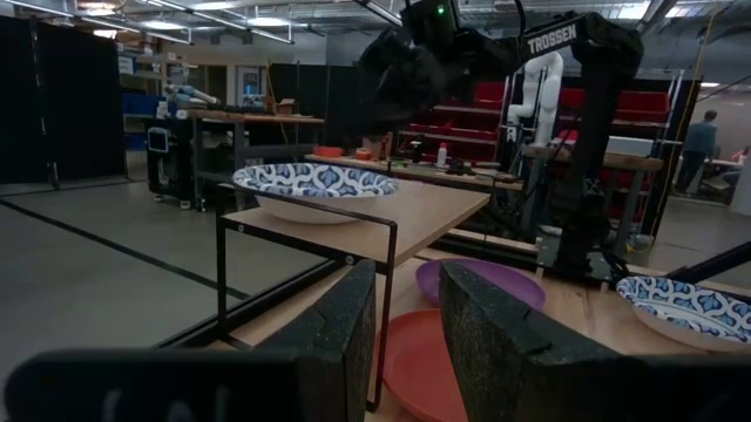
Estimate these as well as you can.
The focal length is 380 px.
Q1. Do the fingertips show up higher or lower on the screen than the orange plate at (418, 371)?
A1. higher

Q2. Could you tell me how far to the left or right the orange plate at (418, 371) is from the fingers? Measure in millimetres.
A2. right 30 millimetres

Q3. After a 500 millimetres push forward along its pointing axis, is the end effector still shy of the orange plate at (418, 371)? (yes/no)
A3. no

